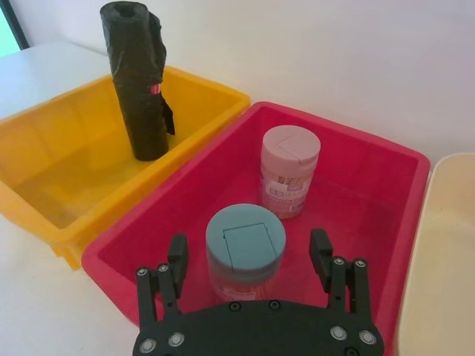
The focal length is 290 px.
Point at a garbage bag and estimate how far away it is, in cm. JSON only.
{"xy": [136, 48], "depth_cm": 25.7}
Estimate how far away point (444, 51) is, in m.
0.292
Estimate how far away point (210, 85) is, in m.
0.349
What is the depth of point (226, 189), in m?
0.314
